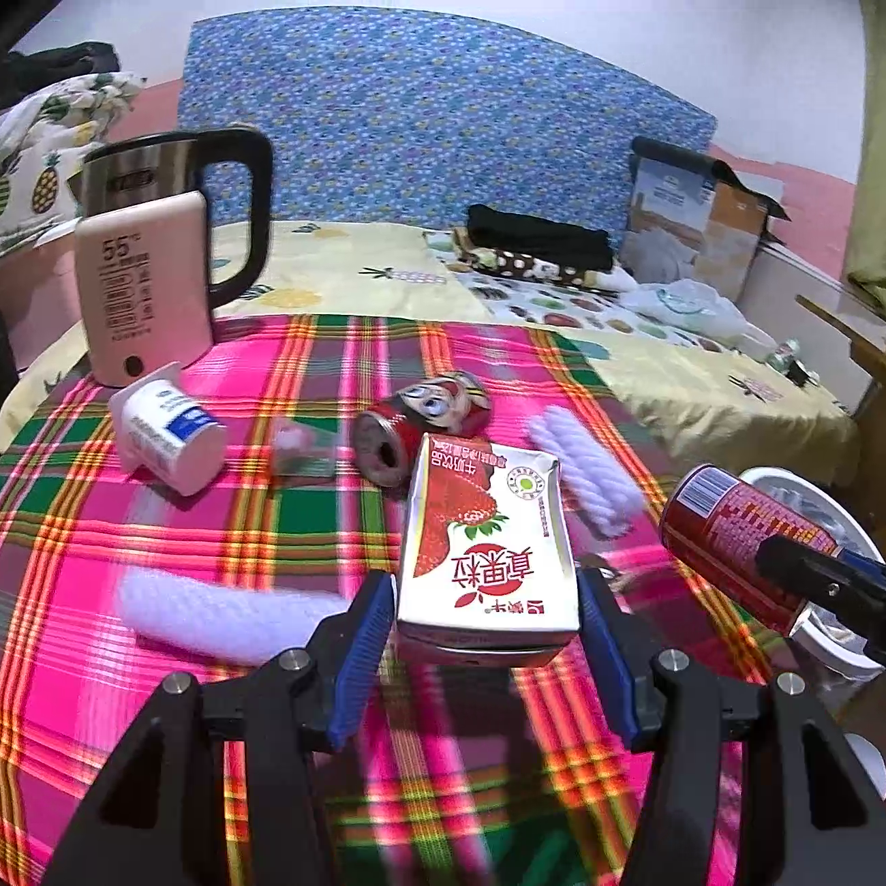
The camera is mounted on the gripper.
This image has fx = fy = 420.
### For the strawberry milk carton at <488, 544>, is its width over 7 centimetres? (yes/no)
no

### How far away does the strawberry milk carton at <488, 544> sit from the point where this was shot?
roughly 12.0 centimetres

